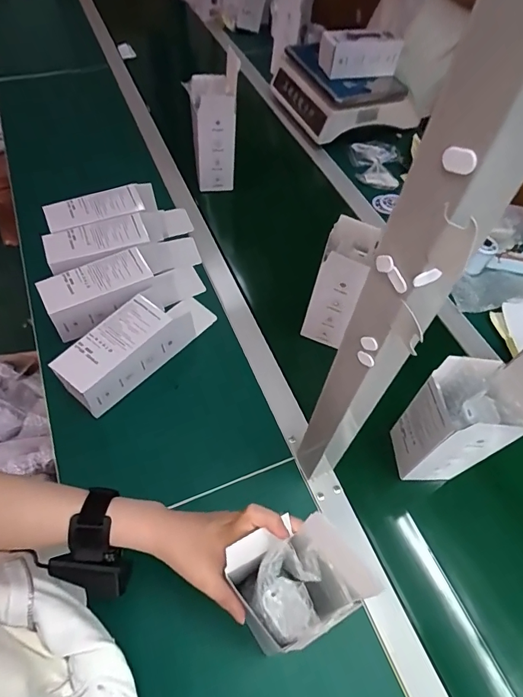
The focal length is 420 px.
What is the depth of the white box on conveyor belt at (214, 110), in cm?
81.2
